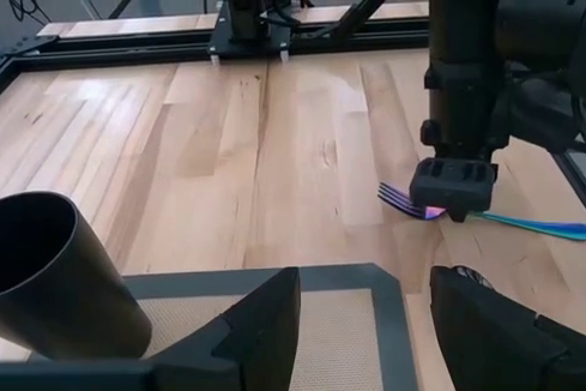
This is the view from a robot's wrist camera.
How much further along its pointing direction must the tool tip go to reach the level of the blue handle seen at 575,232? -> Estimated 9.6 inches.
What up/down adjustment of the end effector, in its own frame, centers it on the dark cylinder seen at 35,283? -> Move the gripper 1.6 inches down.
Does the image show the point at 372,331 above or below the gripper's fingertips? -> The point at 372,331 appears below the gripper's fingertips in the image.
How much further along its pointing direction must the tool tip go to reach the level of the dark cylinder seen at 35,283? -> Estimated 2.9 inches.
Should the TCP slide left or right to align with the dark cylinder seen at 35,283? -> Hmm, left.
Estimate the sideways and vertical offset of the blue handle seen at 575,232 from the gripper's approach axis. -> The gripper should go 8.6 inches to the right and 3.1 inches down.
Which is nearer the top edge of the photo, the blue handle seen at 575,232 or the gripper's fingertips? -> The blue handle seen at 575,232 is closer to the top edge than the gripper's fingertips.
